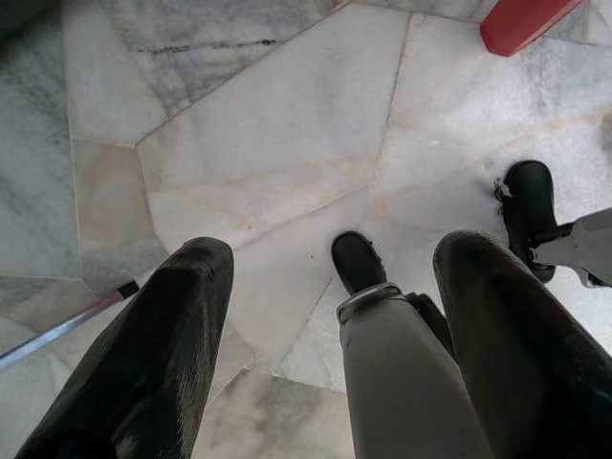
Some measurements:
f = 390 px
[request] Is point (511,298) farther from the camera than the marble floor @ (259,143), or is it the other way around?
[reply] The marble floor @ (259,143).
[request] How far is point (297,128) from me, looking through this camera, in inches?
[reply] 25 in.
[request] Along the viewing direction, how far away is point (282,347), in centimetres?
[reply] 69 cm.
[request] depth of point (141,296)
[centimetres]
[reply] 7 cm.
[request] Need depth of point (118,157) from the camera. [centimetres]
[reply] 66 cm.
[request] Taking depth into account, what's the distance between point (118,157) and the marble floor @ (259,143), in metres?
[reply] 0.25 m.
